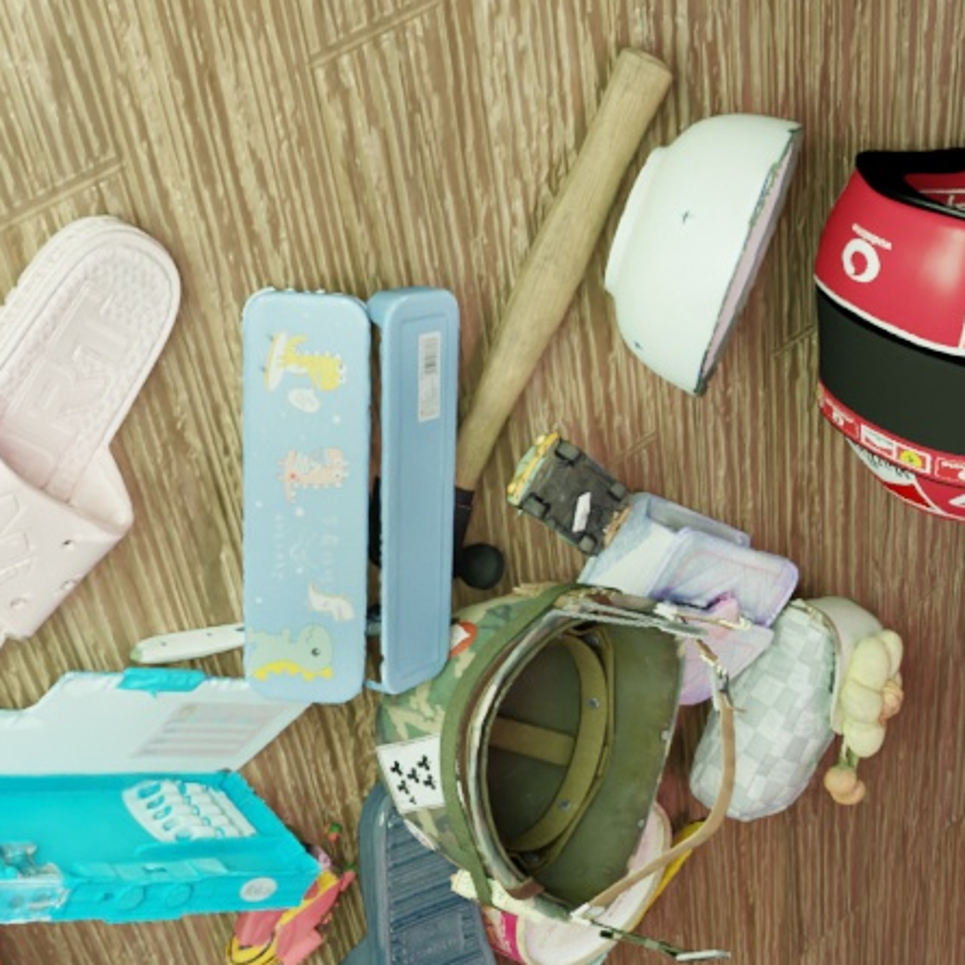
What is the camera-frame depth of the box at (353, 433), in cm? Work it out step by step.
Edge pixels: (338, 294), (338, 704)
Physical size across the view ≈ 20.6 cm
Apparent size = 704 - 294 = 410 px
Focal length ≈ 1990 px
Distance = focal length * physical size / apparent size = 1990 * 20.6 / 410 = 100.0 cm
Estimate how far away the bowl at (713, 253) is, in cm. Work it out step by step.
Edge pixels: (767, 116), (658, 376)
Physical size across the view ≈ 15.4 cm
Apparent size = sqrt((767 - 658)^2 + (376 - 116)^2) = 282 px
Distance = focal length * physical size / apparent size = 1990 * 15.4 / 282 = 108.7 cm
